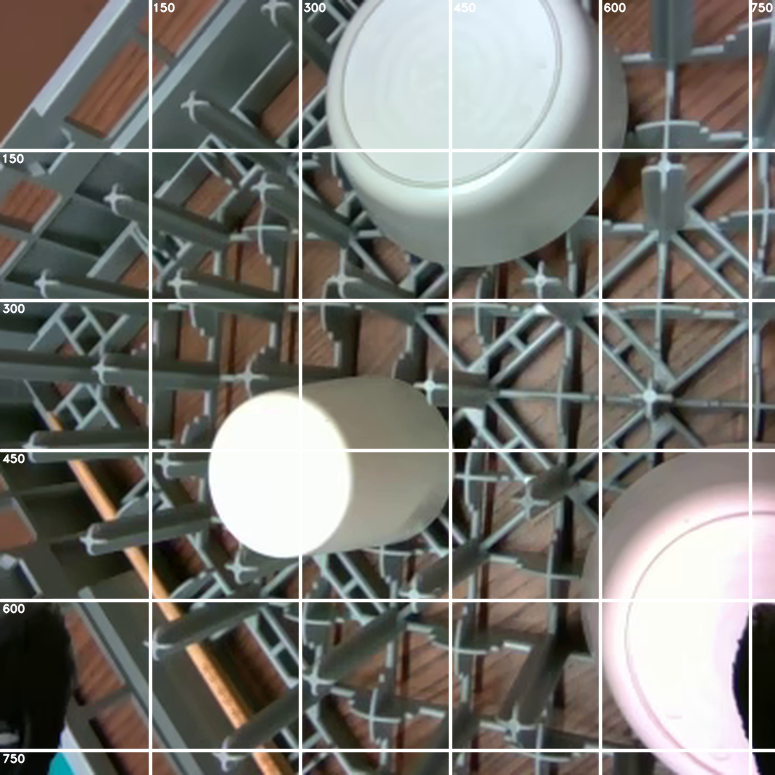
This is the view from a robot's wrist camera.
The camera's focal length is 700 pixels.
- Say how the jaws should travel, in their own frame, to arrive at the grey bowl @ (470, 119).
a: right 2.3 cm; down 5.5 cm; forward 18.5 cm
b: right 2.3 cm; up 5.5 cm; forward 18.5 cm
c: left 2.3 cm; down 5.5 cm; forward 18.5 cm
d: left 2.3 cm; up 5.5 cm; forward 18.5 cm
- b: right 2.3 cm; up 5.5 cm; forward 18.5 cm
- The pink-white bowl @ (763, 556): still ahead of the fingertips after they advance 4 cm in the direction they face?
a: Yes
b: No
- a: Yes
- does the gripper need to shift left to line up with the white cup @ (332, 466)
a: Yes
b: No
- a: Yes
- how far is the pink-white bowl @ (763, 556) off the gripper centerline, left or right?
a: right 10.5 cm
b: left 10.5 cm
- a: right 10.5 cm
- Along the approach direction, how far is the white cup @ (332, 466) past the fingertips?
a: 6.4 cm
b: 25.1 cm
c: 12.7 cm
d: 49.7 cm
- c: 12.7 cm
